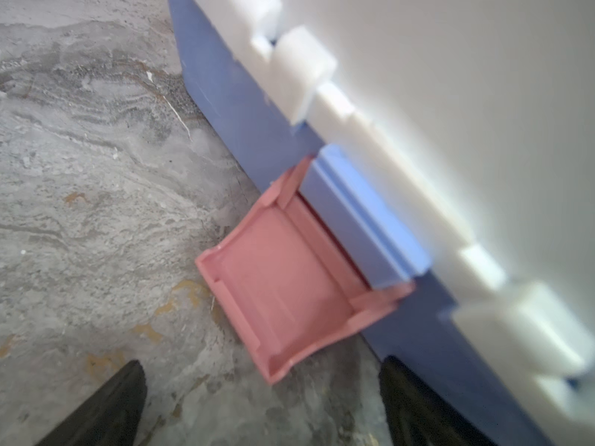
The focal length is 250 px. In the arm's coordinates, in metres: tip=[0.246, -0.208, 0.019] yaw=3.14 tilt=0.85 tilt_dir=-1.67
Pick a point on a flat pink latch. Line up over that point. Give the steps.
Flat pink latch: pixel (282, 285)
Spot straight below the gripper: (259, 374)
Gap right in the image ~ 0.005 m
Gap up in the image ~ 0.027 m
Image right, in the arm's axes = (cos(yaw), sin(yaw)) = (cos(3.14), sin(3.14)) = (-1.000, 0.002)
Image up, in the arm's axes = (-sin(yaw), cos(yaw)) = (-0.002, -1.000)
Move = gap right * image right + gap up * image up = 0.005 * (-1.000, 0.002) + 0.027 * (-0.002, -1.000) = (-0.005, -0.027) m
Goal = tip + move = (0.246, -0.208) + (-0.005, -0.027) = (0.241, -0.235) m
Distance to move = sqrt((-0.005)**2 + (-0.027)**2) = 0.027 m
Lined up before moving (within 0.02 m)? 0.027 >= 0.02, so no
